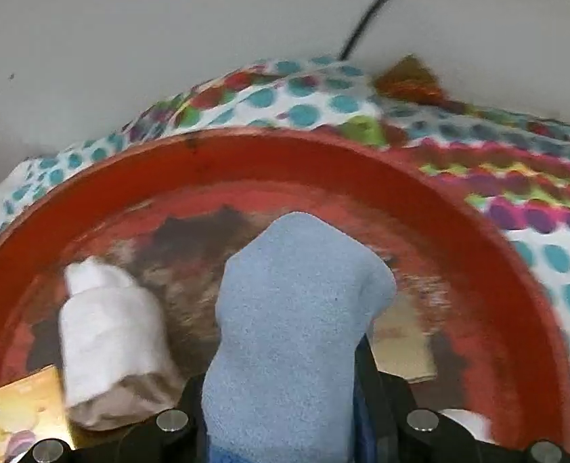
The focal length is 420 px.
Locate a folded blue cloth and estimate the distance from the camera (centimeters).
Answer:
[292,317], 9.9 centimeters

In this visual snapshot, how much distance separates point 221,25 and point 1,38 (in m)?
0.33

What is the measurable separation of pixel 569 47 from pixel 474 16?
0.328 ft

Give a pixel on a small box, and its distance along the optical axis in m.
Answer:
[402,344], 0.163 m

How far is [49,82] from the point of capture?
46.4 centimetres

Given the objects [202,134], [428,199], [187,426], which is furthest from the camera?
[202,134]

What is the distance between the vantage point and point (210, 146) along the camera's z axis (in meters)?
0.27

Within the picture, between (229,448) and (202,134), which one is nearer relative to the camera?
(229,448)

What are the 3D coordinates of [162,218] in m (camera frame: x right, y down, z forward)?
(-0.083, -0.008, 0.272)

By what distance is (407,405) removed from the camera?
0.273 feet

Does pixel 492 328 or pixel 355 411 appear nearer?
pixel 355 411

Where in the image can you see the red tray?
(506, 292)

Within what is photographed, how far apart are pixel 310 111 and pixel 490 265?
6.99 inches

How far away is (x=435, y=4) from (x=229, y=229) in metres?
0.27

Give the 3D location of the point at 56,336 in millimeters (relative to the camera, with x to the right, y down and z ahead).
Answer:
(-135, 61, 213)

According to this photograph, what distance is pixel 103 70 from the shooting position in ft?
1.44

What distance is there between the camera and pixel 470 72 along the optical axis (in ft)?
1.15

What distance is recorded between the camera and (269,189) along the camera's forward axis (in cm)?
28.4

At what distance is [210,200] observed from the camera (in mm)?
281

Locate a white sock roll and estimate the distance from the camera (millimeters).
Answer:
(107, 337), 159 millimeters

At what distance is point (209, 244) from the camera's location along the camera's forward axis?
258mm

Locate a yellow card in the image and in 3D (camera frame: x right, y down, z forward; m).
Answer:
(26, 415), at (-0.120, 0.085, 0.152)
